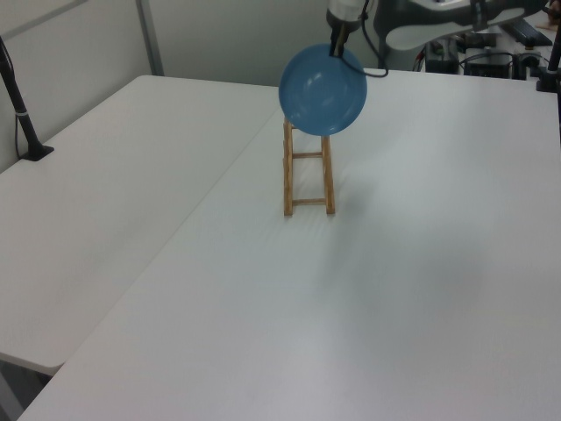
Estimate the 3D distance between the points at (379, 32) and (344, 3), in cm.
10.4
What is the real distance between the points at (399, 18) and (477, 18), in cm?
11.8
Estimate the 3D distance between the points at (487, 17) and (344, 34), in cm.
30.1
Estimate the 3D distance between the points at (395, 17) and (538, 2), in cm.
20.8
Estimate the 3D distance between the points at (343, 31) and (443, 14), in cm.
24.7
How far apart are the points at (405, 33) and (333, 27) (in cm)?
22.0
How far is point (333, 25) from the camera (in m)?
1.03
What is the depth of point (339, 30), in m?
1.03
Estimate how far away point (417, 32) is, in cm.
85.0
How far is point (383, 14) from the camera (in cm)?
85.7
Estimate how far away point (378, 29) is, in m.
0.88
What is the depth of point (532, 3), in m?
0.80
